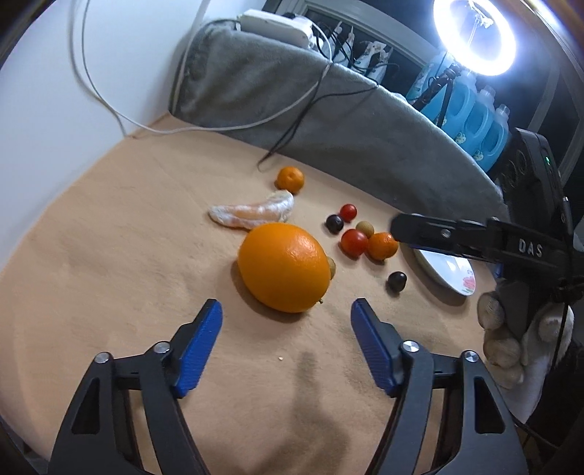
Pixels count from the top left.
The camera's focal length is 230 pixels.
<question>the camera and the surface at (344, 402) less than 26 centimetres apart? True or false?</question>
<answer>True.</answer>
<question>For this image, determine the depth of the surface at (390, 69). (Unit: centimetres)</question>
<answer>That's 57.3 centimetres.</answer>
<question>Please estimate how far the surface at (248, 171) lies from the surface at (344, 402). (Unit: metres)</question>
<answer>0.286 metres or so.</answer>
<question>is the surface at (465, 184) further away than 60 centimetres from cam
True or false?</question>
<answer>False.</answer>
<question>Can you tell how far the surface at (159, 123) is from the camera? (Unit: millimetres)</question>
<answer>The surface at (159, 123) sits about 296 millimetres away.</answer>
